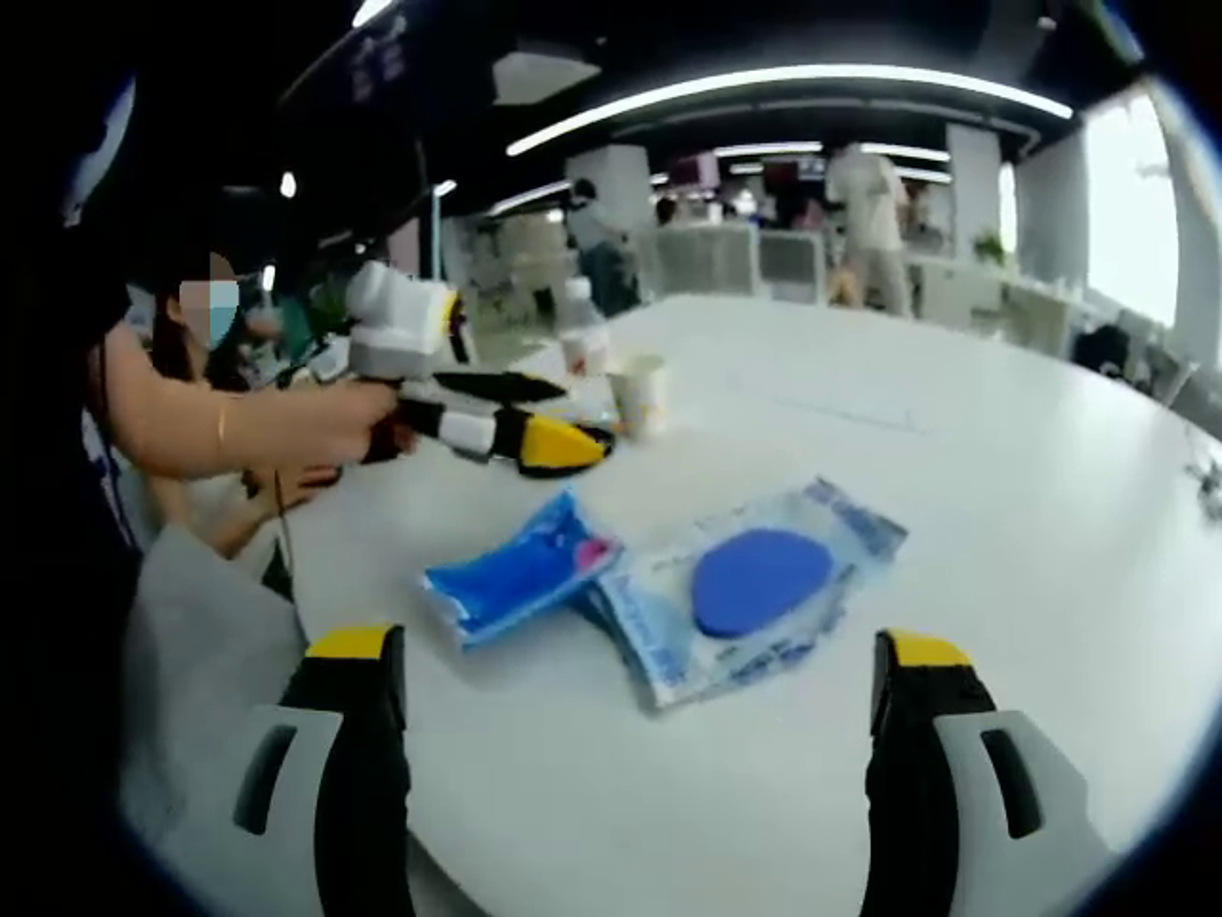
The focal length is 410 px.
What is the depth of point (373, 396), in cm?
22.1
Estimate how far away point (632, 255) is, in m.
3.431
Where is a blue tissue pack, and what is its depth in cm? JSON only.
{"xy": [489, 593], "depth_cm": 25.4}
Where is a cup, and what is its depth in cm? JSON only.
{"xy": [638, 383], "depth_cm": 42.1}
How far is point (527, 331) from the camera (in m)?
4.447
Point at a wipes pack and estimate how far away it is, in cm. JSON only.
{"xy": [684, 660], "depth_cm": 22.0}
